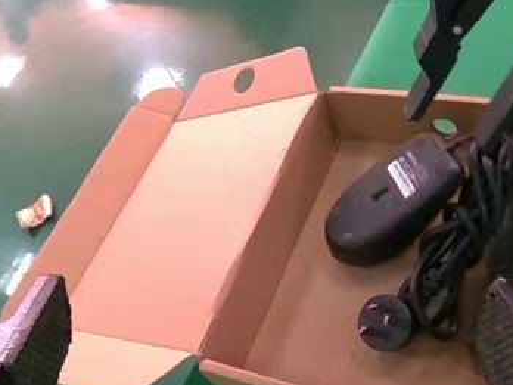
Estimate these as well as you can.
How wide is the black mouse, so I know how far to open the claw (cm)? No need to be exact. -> 5
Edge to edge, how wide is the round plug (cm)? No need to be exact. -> 4
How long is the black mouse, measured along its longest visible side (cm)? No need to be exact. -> 10
